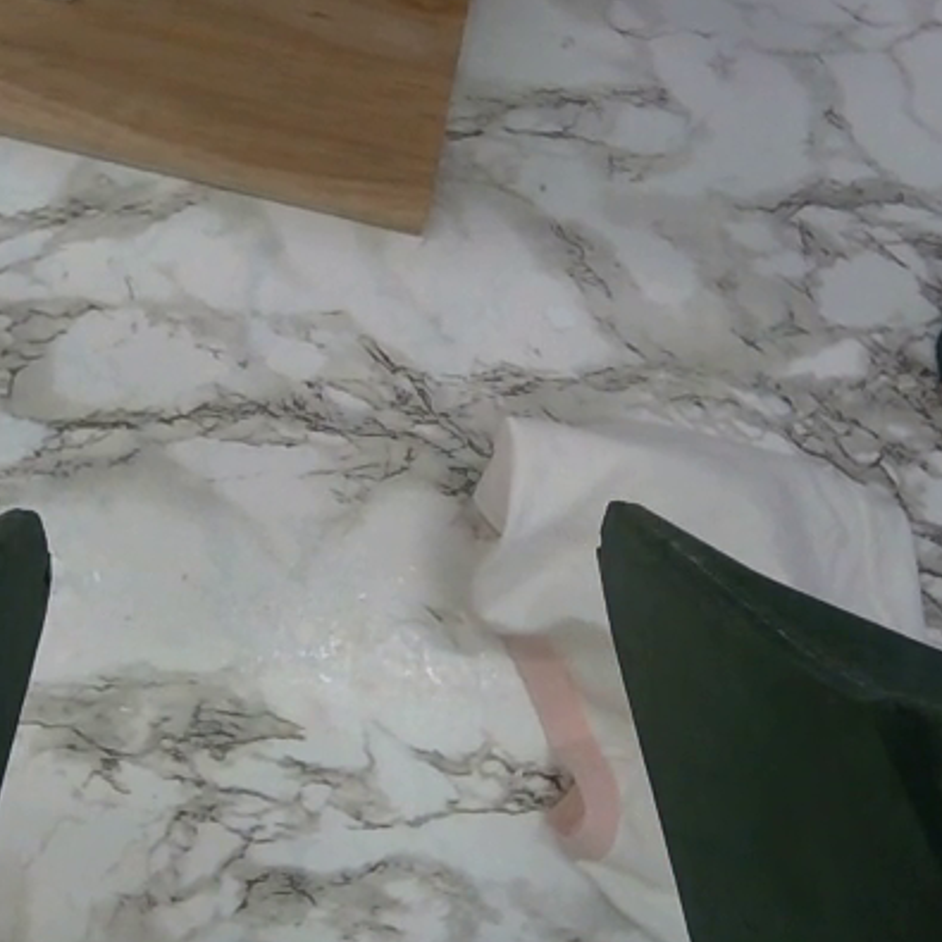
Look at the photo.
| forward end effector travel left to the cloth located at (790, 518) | 10 centimetres. |
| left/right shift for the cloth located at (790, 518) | Right 16 centimetres. |
